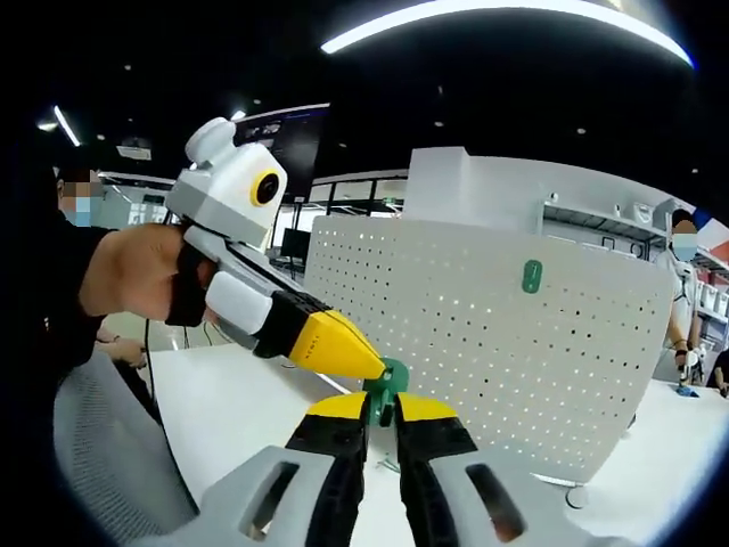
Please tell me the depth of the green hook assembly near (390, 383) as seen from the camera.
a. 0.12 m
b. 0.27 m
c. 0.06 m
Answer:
a. 0.12 m
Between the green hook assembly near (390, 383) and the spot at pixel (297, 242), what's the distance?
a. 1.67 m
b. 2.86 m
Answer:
b. 2.86 m
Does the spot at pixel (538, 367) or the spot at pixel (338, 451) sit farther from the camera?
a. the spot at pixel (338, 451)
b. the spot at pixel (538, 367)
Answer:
b. the spot at pixel (538, 367)
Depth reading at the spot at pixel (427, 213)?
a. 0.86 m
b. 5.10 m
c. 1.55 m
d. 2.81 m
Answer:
d. 2.81 m
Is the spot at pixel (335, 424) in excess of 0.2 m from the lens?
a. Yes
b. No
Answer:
b. No
